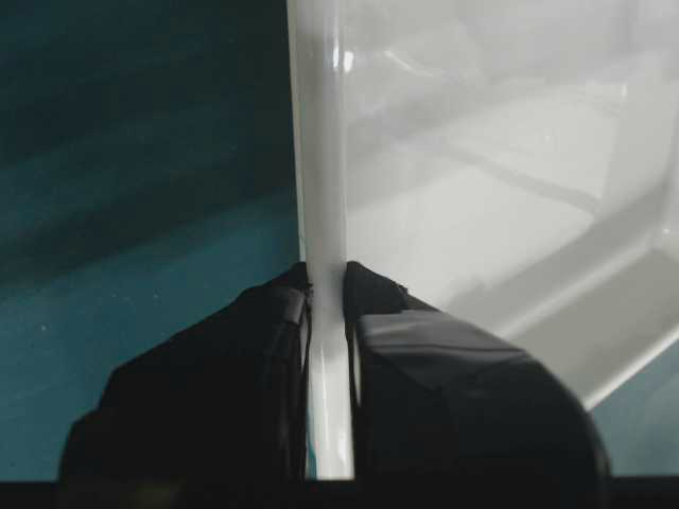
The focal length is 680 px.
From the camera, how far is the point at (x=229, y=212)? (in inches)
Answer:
7.0
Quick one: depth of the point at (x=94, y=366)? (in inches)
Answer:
6.8
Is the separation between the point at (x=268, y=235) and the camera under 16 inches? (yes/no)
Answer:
yes
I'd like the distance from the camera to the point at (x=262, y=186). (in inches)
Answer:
7.1
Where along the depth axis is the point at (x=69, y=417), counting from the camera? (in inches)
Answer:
6.9
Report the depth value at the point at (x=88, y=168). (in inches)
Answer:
5.9
